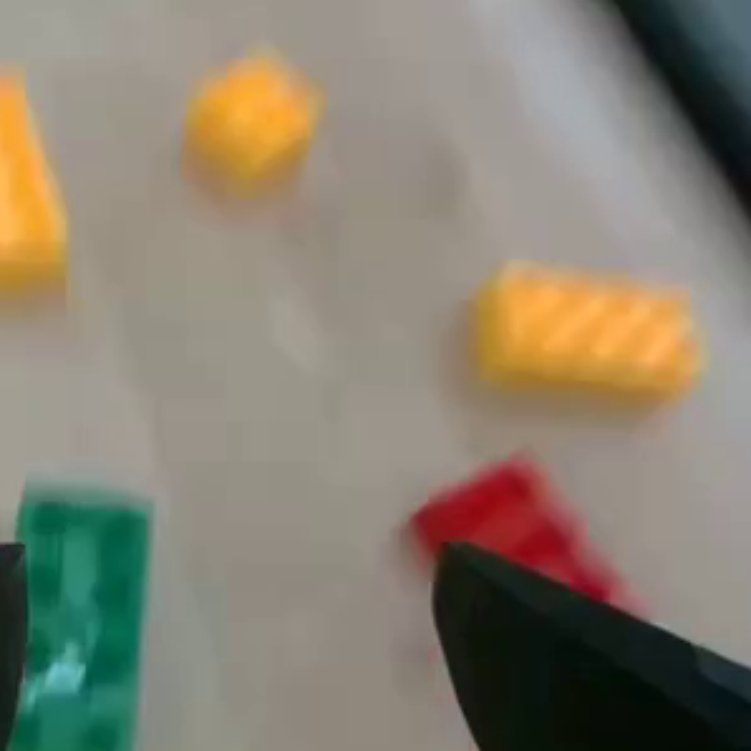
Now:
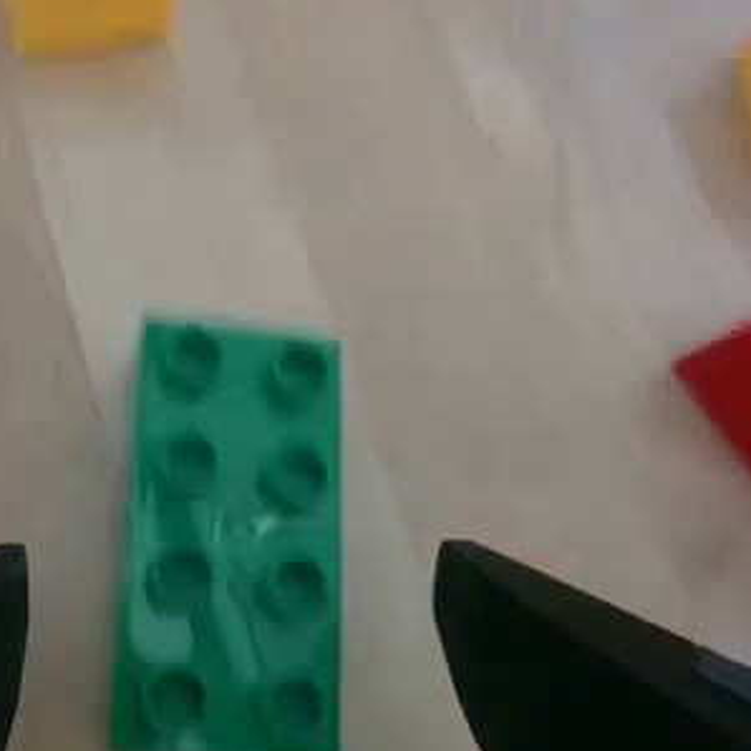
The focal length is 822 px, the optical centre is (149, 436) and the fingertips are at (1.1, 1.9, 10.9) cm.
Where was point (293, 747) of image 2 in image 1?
out of view
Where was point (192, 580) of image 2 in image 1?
[42, 662]
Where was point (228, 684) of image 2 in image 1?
[57, 726]
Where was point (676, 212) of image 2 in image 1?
[421, 410]
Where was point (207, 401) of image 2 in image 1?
[58, 549]
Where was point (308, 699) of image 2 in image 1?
[110, 739]
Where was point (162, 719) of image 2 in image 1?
[14, 746]
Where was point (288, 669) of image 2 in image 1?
[97, 718]
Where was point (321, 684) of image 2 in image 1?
[120, 730]
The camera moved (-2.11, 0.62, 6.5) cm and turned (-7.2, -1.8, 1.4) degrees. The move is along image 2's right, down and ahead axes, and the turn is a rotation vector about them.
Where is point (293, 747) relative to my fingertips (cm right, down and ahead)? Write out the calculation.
Same point in image 1: out of view, so can't triangulate
Depth by eye ≈ 9.8 cm
Right of the camera = (x − centre x) × depth ÷ focal length = (293 − 149) × 9.8 ÷ 822 = 1.7 cm
Down from the camera = (y − centre y) × depth ÷ focal length = (747 − 436) × 9.8 ÷ 822 = 3.7 cm
From the fingertips = (right, down, depth) − fingertips = (1.7, 3.7, 9.8) − (1.1, 1.9, 10.9) = (0.6, 1.8, -1.1) cm
Between the fingers? maybe
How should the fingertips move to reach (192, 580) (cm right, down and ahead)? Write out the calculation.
Same point in image 1: (42, 662)
Lens distortion: small
Without the rotation = (42, 662) rotated by (7.2, 1.8, -1.4) degrees = (75, 556)
Parallax in x = 75 − 192 = -117 px
Pixels from centre = 75 − 149 = -74 px
Depth = (focal length × move right − pixels from centre × move ahead) ÷ parallax = (822 × (-2.11) − (-74) × 6.5) ÷ (-117) = (-1734.42 − (-481)) ÷ (-117) = -1253.42 ÷ (-117) = 10.7 cm
Right of the camera = (x − centre x) × depth ÷ focal length = (192 − 149) × 10.7 ÷ 822 = 0.6 cm
Down from the camera = (y − centre y) × depth ÷ focal length = (580 − 436) × 10.7 ÷ 822 = 1.9 cm
From the fingertips = (right, down, depth) − fingertips = (0.6, 1.9, 10.7) − (1.1, 1.9, 10.9) = (-0.5, 0.0, -0.2) cm
Between the fingers? yes
